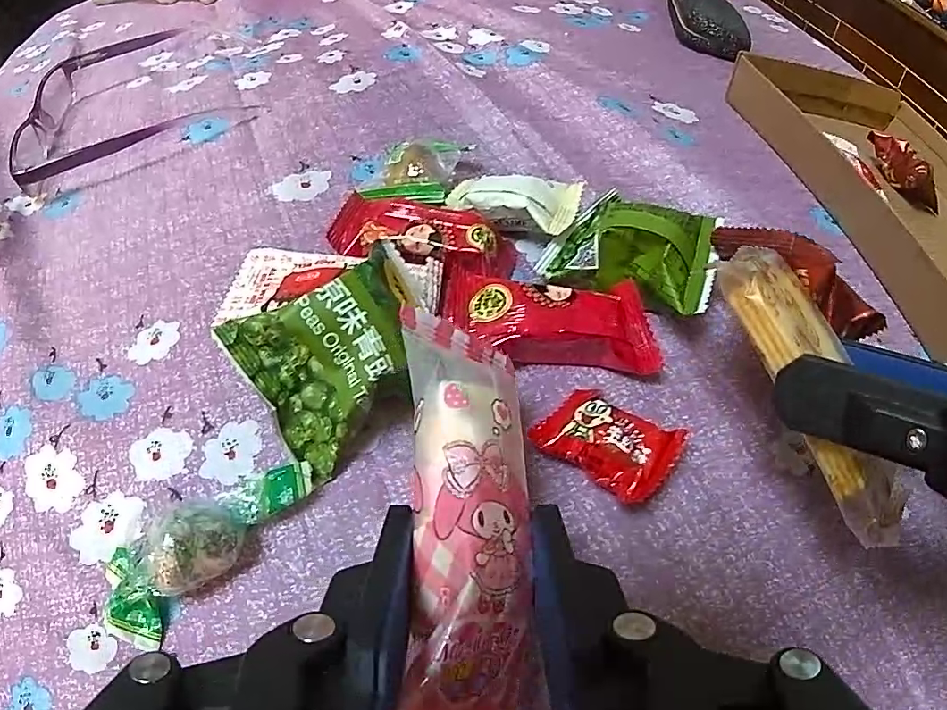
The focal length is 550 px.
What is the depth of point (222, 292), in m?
0.185
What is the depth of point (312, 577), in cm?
13.4
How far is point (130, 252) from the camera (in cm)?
19.4
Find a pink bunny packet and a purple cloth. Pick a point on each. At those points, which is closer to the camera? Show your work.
Pink bunny packet: pixel (467, 491), depth ≈ 10.2 cm
Purple cloth: pixel (477, 72), depth ≈ 28.6 cm
Comparison: 10.2 < 28.6
Answer: pink bunny packet
